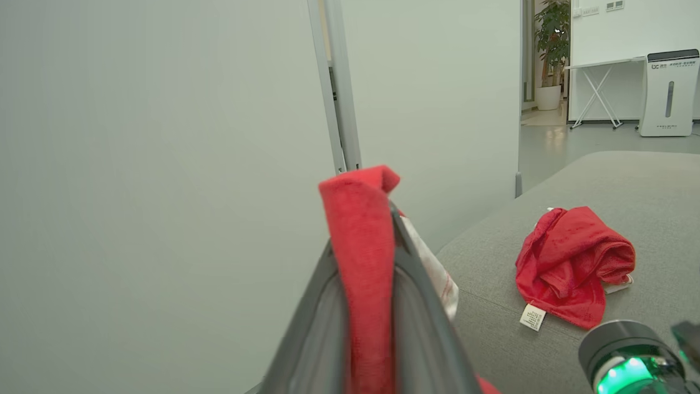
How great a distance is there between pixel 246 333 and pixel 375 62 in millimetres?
667

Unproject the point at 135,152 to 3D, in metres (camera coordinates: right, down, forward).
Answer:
(-0.326, -0.068, 0.469)

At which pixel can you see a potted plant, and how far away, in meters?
(550, 47), 3.945 meters

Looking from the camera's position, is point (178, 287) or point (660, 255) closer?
point (660, 255)

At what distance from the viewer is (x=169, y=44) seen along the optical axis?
0.472 meters

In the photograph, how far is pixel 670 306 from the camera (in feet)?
1.111

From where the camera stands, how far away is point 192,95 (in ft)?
1.661

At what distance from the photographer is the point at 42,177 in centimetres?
40.3

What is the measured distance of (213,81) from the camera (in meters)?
0.522

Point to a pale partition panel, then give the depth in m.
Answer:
[435,71], 0.866 m

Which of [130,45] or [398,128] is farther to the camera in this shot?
[398,128]

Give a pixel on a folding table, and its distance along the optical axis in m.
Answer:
(604, 68), 2.789 m

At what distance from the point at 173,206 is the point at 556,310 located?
0.590 meters

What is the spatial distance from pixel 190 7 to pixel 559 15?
16.040 ft

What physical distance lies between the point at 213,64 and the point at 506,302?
23.72 inches

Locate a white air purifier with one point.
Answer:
[669, 92]

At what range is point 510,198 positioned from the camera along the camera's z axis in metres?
1.302

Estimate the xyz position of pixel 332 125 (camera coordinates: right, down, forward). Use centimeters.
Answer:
(-3.7, -16.2, 69.5)

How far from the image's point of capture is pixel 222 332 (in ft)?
1.962

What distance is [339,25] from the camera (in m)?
0.647

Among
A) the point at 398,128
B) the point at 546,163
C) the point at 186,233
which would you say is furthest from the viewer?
the point at 546,163
